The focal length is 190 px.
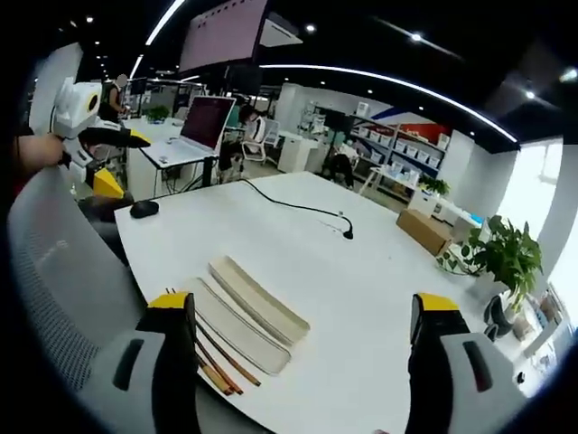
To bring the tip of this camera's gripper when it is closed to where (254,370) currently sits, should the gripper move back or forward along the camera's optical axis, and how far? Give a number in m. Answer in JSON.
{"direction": "forward", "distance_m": 0.085}

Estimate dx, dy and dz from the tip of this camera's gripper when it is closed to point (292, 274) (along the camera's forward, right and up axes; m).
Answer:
(0.306, -0.022, -0.089)

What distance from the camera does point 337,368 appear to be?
240mm

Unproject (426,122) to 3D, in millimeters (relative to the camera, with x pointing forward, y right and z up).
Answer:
(3861, 3506, 2439)

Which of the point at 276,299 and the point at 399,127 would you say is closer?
the point at 276,299

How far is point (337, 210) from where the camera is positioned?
2.816 ft

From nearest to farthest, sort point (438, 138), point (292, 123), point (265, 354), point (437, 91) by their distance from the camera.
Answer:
point (265, 354)
point (437, 91)
point (438, 138)
point (292, 123)

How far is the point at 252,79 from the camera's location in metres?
1.490

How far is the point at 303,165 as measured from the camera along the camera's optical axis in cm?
379.4

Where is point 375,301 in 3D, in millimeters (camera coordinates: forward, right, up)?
(405, 192, -217)

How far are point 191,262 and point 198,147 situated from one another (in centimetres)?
58.6

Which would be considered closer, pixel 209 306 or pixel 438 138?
pixel 209 306

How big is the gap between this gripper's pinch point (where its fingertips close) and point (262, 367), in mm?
216

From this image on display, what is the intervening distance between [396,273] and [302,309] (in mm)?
351

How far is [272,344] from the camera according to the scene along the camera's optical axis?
0.263 metres

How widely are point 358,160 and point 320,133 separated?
128.2 cm

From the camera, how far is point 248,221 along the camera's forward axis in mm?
583

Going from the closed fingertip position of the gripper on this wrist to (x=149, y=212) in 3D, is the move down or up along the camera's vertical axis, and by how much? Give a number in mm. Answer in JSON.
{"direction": "up", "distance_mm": 55}

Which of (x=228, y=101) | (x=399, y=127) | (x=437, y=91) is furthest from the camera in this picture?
(x=399, y=127)

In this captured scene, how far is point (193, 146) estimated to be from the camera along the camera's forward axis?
75.8 centimetres

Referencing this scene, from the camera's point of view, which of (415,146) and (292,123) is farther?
(292,123)

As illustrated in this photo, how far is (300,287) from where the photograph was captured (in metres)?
0.401

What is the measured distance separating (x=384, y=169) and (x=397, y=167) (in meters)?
0.839

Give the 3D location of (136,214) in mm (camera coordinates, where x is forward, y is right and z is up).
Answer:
(418, -473, -6)

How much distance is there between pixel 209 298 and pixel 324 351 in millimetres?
231

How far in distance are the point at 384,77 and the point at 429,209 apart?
9.757ft

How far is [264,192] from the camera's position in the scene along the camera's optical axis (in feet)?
2.692
